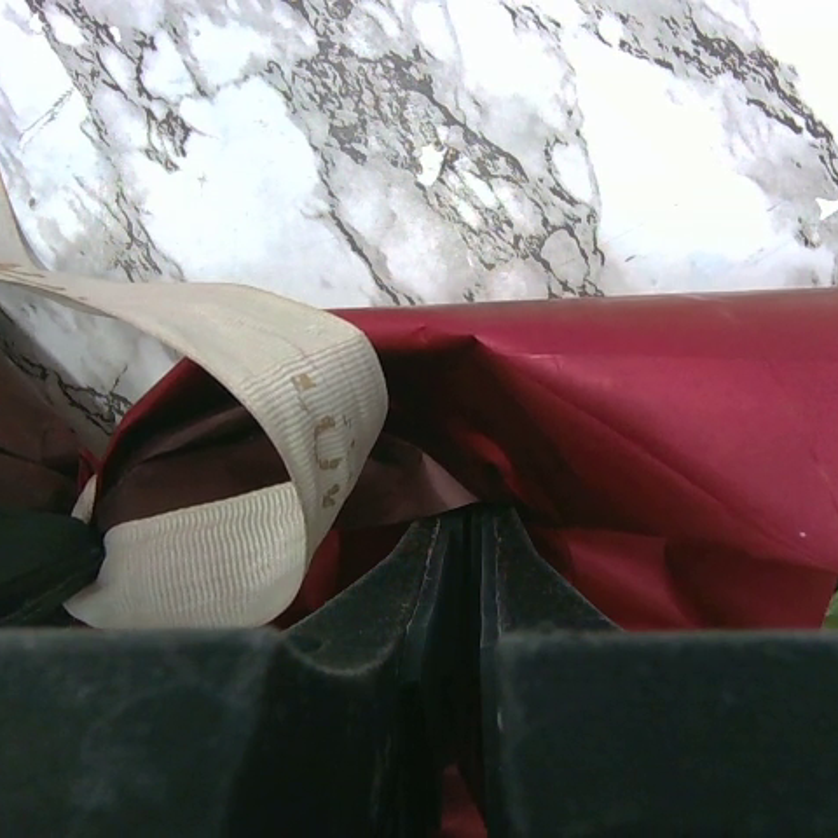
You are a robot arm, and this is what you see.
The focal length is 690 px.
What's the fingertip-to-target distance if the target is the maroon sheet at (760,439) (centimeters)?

6.8

